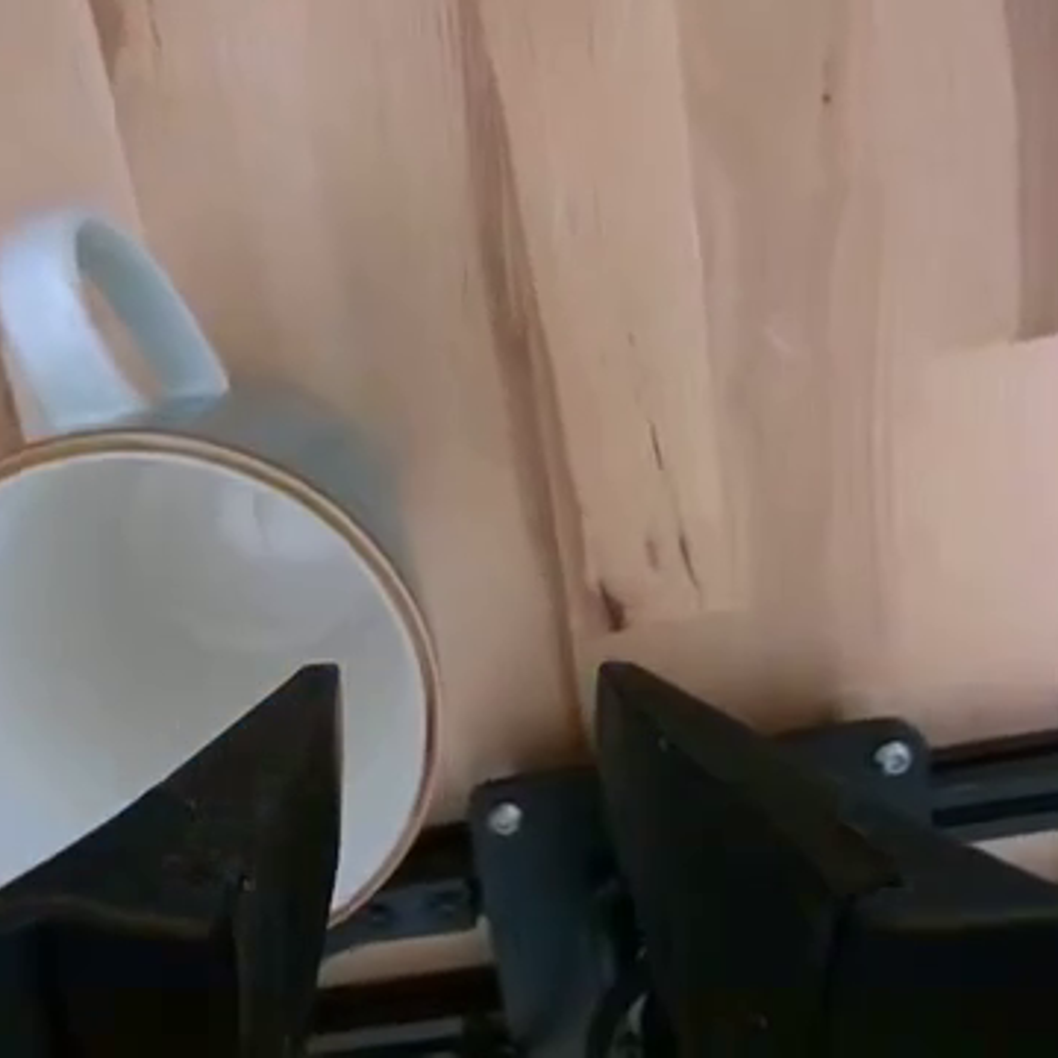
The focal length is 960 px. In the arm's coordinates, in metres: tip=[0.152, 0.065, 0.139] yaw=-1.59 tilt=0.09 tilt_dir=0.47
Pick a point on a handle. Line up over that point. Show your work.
Handle: pixel (66, 251)
Where the gripper would land: (456, 448)
Gap right in the image ≈ -0.066 m
Gap up in the image ≈ 0.050 m
Image right, in the arm's axes = (cos(yaw), sin(yaw)) = (cos(-1.59), sin(-1.59)) = (-0.019, -1.000)
Image up, in the arm's axes = (-sin(yaw), cos(yaw)) = (1.000, -0.019)
Move = gap right × image right + gap up × image up = -0.066 × (-0.019, -1.000) + 0.050 × (1.000, -0.019) = (0.051, 0.065) m
Goal = tip + move = (0.152, 0.065) + (0.051, 0.065) = (0.203, 0.130) m
Length of the move = √(0.051² + 0.065²) = 0.083 m
Lined up before moving (within 0.02 m)? 0.083 ≥ 0.02, so no
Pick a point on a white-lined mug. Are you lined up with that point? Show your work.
White-lined mug: pixel (171, 527)
Where the gripper would land: (456, 448)
Gap right in the image ≈ -0.076 m
Gap up in the image ≈ -0.020 m
Image right, in the arm's axes = (cos(yaw), sin(yaw)) = (cos(-1.59), sin(-1.59)) = (-0.019, -1.000)
Image up, in the arm's axes = (-sin(yaw), cos(yaw)) = (1.000, -0.019)
Move = gap right × image right + gap up × image up = -0.076 × (-0.019, -1.000) + (-0.020) × (1.000, -0.019) = (-0.019, 0.076) m
Goal = tip + move = (0.152, 0.065) + (-0.019, 0.076) = (0.133, 0.141) m
Length of the move = √((-0.019)² + 0.076²) = 0.078 m
Lined up (within 0.02 m)? 0.078 ≥ 0.02, so no
